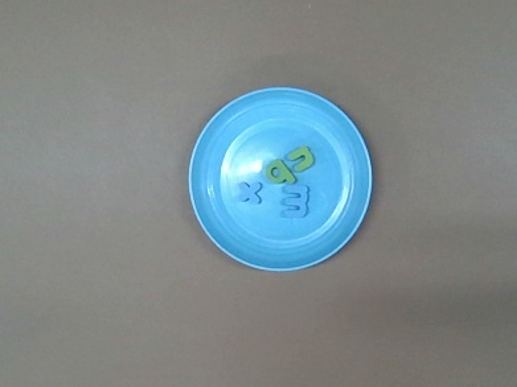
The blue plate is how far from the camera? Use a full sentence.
The distance from the camera to the blue plate is 57.0 centimetres.
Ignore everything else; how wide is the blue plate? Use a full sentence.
Side to side, the width of the blue plate is about 19.8 centimetres.
